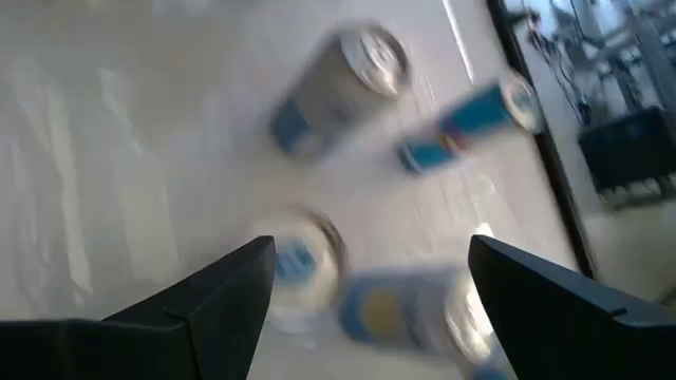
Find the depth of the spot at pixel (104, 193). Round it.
23 cm from the camera.
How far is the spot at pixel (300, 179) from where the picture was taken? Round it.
Maybe 31 cm.
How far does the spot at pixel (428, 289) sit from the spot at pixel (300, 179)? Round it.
Close to 15 cm.
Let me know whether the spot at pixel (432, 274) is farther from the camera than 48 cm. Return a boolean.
false
